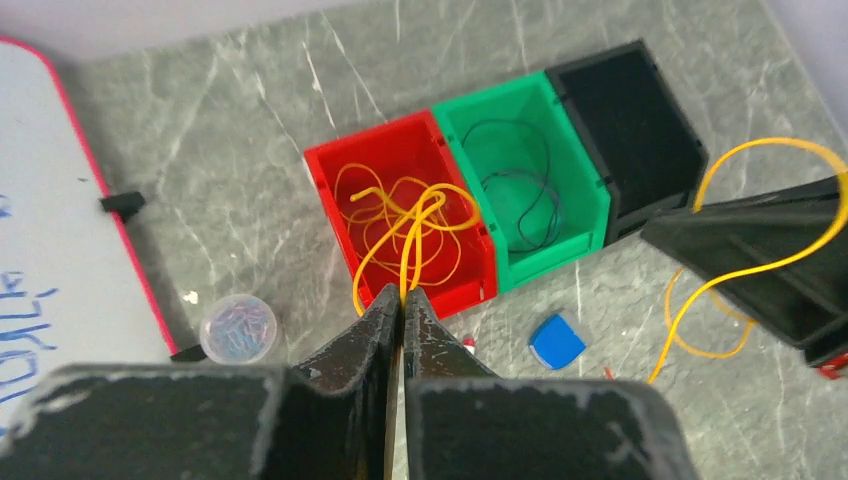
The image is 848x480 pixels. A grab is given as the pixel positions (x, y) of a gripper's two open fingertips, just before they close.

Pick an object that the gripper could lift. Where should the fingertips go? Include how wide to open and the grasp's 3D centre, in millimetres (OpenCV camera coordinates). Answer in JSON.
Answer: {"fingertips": [[541, 308], [576, 368]], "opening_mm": 68, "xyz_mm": [137, 96, 435]}

